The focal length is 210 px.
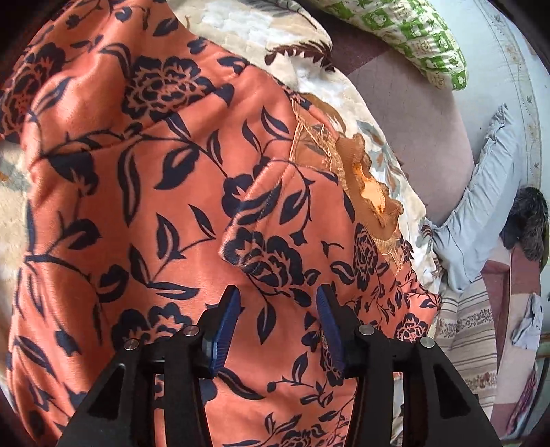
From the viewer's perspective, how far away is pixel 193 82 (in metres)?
0.124

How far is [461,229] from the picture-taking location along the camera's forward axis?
1.465 feet

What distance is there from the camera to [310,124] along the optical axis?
0.634 ft

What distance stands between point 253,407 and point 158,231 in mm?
153

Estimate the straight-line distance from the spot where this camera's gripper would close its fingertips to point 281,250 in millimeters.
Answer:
40

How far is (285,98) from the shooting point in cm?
17.1

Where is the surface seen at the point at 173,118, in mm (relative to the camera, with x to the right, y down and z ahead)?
(-68, -75, 116)

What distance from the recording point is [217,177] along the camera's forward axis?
0.456 ft

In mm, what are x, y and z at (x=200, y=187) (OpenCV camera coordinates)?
(-48, -29, 131)

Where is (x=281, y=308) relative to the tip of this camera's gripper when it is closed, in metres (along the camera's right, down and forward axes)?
(0.004, 0.025, 0.034)

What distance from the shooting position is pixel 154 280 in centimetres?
10.8

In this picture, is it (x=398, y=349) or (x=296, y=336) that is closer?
(x=398, y=349)

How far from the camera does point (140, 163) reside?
10.2 cm

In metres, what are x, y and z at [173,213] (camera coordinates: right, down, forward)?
(-0.061, -0.012, 0.118)

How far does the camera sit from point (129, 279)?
3.81 inches

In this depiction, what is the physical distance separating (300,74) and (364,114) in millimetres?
145

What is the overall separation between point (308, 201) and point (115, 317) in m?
0.164

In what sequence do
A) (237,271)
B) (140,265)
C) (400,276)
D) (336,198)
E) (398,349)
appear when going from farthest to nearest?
(400,276)
(336,198)
(237,271)
(140,265)
(398,349)

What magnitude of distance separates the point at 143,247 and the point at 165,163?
5.1 centimetres

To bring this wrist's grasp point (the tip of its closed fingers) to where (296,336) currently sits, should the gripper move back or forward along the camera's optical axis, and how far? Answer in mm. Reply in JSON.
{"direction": "forward", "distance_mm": 43}

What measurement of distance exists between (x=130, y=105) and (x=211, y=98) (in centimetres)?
6.1

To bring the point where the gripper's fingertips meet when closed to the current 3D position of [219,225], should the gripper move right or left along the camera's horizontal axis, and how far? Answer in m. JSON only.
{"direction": "left", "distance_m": 0.037}

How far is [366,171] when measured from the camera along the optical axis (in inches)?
10.19

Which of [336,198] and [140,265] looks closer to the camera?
[140,265]

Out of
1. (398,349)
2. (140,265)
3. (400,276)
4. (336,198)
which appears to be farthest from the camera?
(400,276)

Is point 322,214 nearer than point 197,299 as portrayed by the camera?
No

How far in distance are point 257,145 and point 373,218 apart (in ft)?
0.579
